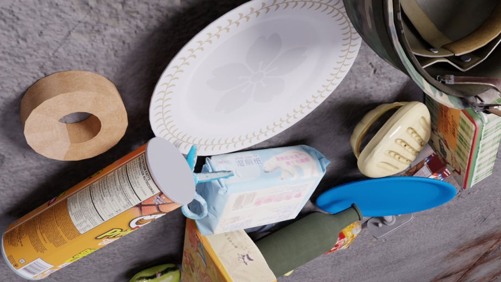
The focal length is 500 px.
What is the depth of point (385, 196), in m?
0.824
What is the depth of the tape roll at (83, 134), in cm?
48.1
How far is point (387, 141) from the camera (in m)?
0.656
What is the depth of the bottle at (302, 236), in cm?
82.3
